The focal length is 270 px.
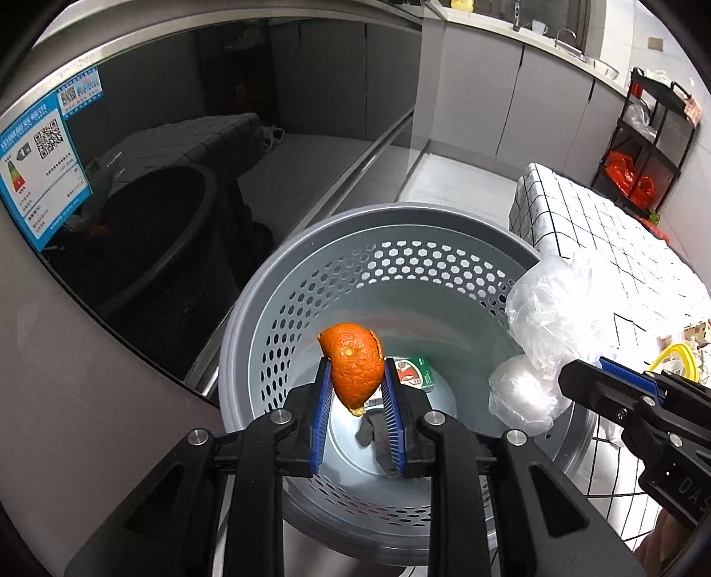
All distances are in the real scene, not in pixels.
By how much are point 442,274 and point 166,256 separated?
0.821 feet

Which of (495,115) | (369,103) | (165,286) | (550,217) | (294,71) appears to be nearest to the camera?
(165,286)

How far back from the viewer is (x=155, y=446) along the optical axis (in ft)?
0.55

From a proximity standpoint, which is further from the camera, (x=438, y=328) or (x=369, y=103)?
(x=369, y=103)

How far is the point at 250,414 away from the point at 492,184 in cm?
134.4

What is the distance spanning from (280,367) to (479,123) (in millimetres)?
1352

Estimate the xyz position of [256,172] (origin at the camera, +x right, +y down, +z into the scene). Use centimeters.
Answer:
(-9.0, -11.1, 21.5)

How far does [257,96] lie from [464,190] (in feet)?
3.55

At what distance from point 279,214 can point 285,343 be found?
0.14 metres

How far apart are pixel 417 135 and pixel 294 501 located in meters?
1.05

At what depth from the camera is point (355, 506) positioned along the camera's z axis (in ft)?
0.46

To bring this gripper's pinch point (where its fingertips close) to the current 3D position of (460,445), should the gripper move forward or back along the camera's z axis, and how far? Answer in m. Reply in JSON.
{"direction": "back", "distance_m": 0.066}

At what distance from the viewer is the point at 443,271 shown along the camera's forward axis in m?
0.27

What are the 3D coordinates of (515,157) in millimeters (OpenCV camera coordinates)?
(787, -690, 1054)

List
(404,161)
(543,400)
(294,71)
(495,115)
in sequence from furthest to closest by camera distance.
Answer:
(495,115) > (404,161) > (294,71) > (543,400)

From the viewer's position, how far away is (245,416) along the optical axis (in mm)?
133

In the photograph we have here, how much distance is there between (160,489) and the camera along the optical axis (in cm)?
4.2

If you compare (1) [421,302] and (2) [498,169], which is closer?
(1) [421,302]

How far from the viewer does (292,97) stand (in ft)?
0.68

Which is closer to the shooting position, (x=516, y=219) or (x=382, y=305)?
(x=382, y=305)

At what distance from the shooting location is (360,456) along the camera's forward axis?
329 mm

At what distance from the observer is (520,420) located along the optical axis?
0.10 meters

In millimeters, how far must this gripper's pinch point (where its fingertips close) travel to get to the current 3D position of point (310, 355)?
150

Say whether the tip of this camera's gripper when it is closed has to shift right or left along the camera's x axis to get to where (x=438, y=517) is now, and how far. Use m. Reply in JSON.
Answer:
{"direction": "right", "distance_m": 0.019}

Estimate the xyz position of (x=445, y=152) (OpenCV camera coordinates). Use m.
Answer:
(0.456, -0.746, 1.209)

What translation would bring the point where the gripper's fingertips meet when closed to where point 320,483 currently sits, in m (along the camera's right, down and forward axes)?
(-0.025, 0.096, 0.027)

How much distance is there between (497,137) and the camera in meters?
1.02
